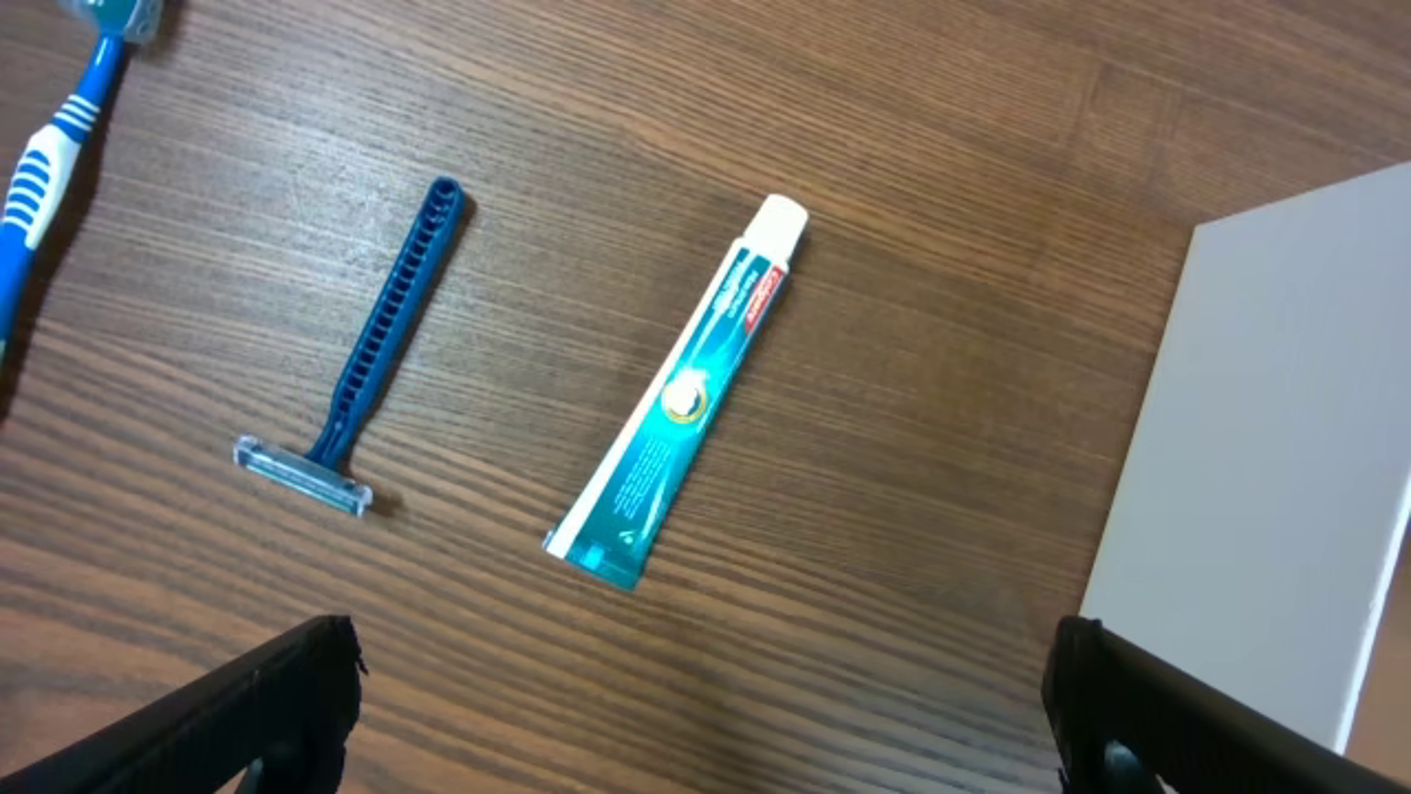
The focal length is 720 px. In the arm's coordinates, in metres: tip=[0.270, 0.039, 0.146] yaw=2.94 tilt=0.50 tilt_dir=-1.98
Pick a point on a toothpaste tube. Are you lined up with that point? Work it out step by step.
Toothpaste tube: at (600, 539)
Going straight down, the gripper lands at: (654, 510)
Gap right in the picture ≈ -0.018 m
Gap up in the picture ≈ -0.010 m
Picture right, in the arm's axes = (cos(yaw), sin(yaw)) = (cos(2.94), sin(2.94)) = (-0.980, 0.200)
Picture up, in the arm's axes = (-sin(yaw), cos(yaw)) = (-0.200, -0.980)
Move = gap right × picture right + gap up × picture up = -0.018 × (-0.980, 0.200) + (-0.010) × (-0.200, -0.980) = (0.020, 0.006) m
Goal = tip + move = (0.270, 0.039) + (0.020, 0.006) = (0.290, 0.045) m
Distance to move = √(0.020² + 0.006²) = 0.021 m
Lined up (within 0.02 m)? 0.021 ≥ 0.02, so no
